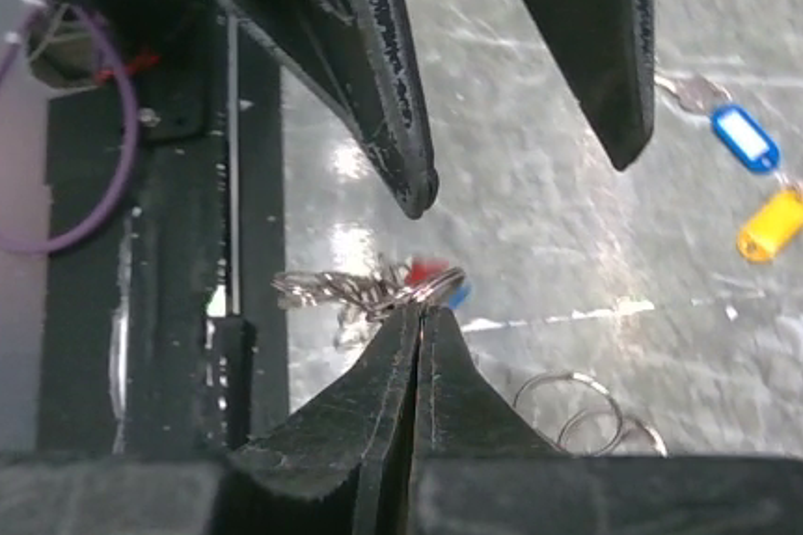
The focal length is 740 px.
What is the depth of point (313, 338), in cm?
43.4
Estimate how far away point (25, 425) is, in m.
0.437
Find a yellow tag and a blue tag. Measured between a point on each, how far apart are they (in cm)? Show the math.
Yellow tag: at (774, 222), depth ≈ 41.4 cm
Blue tag: at (746, 135), depth ≈ 43.3 cm
Difference across the image ≈ 5.3 cm
Depth difference = 43.3 - 41.4 = 1.9 cm
Straight-line distance = √(difference across the image² + depth difference²) = √(5.3² + 1.9²) = 5.6 cm
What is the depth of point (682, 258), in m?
0.420
